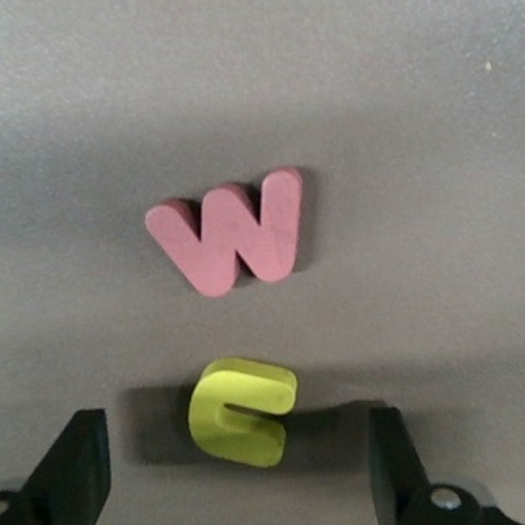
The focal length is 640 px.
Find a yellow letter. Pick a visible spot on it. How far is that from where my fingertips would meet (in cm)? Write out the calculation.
Where the fingertips would meet: pixel (238, 431), depth: about 16.4 cm
Yellow letter: pixel (234, 435), depth: about 15.3 cm
Ahead = object depth - fingertip depth = 15.3 - 16.4 = -1.1 cm
Right of the fingertips: about 0.0 cm
Down from the fingertips: about -0.3 cm
Straight-line distance = sqrt(ahead^2 + right^2 + down^2) = sqrt((-1.1)^2 + 0.0^2 + (-0.3)^2) = 1.1 cm
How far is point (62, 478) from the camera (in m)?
0.12
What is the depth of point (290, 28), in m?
0.14
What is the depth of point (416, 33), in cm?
13.8
